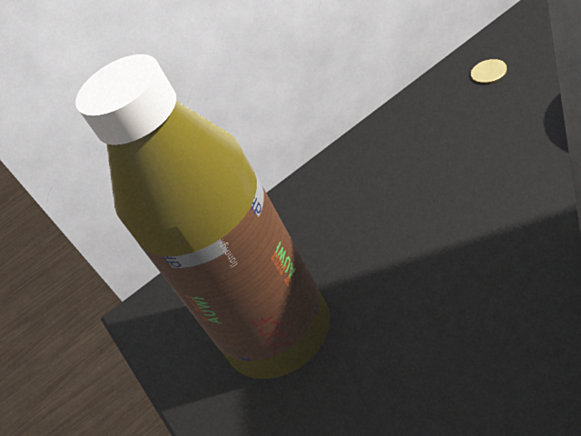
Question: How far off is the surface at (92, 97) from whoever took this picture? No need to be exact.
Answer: approx. 25 cm

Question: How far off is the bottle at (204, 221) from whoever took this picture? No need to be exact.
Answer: approx. 26 cm

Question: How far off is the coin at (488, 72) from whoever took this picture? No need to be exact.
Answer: approx. 41 cm

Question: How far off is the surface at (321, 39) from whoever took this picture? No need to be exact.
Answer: approx. 77 cm

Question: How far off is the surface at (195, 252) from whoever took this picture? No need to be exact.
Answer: approx. 27 cm

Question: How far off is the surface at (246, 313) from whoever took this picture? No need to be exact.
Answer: approx. 29 cm

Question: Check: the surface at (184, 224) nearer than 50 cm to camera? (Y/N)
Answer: Y

